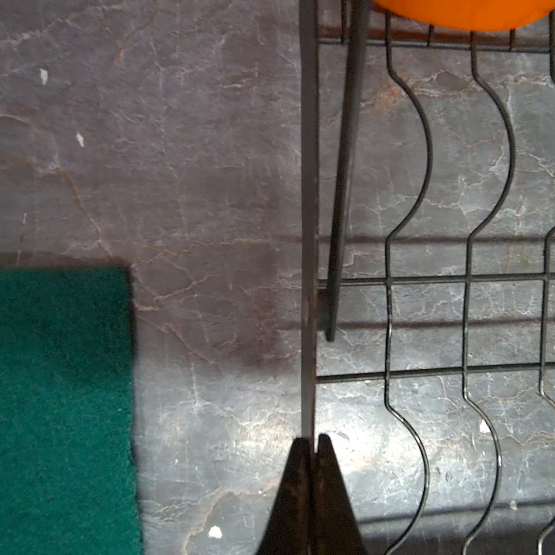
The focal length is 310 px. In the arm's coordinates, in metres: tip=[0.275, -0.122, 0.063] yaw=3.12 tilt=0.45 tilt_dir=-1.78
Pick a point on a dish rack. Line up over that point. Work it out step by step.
Dish rack: pixel (534, 270)
Going straight down, the gripper lands at: (297, 385)
Error right in the picture ~ 0.121 m
Error up in the picture ~ 0.052 m
Picture right, in the arm's axes = (cos(yaw), sin(yaw)) = (cos(3.12), sin(3.12)) = (-1.000, 0.022)
Picture up, in the arm's axes = (-sin(yaw), cos(yaw)) = (-0.022, -1.000)
Move = error right * picture right + error up * picture up = 0.121 * (-1.000, 0.022) + 0.052 * (-0.022, -1.000) = (-0.122, -0.049) m
Target = tip + move = (0.275, -0.122) + (-0.122, -0.049) = (0.153, -0.171) m
Length of the move = sqrt((-0.122)**2 + (-0.049)**2) = 0.131 m
Lined up before moving (within 0.02 m)? 0.131 >= 0.02, so no
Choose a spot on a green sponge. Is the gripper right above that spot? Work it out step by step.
Green sponge: pixel (4, 349)
Going straight down, the gripper lands at: (297, 385)
Error right in the picture ~ -0.125 m
Error up in the picture ~ 0.021 m
Picture right, in the arm's axes = (cos(yaw), sin(yaw)) = (cos(3.12), sin(3.12)) = (-1.000, 0.022)
Picture up, in the arm's axes = (-sin(yaw), cos(yaw)) = (-0.022, -1.000)
Move = error right * picture right + error up * picture up = -0.125 * (-1.000, 0.022) + 0.021 * (-0.022, -1.000) = (0.125, -0.024) m
Target = tip + move = (0.275, -0.122) + (0.125, -0.024) = (0.400, -0.146) m
Length of the move = sqrt(0.125**2 + (-0.024)**2) = 0.127 m
Lined up (within 0.02 m)? 0.127 >= 0.02, so no
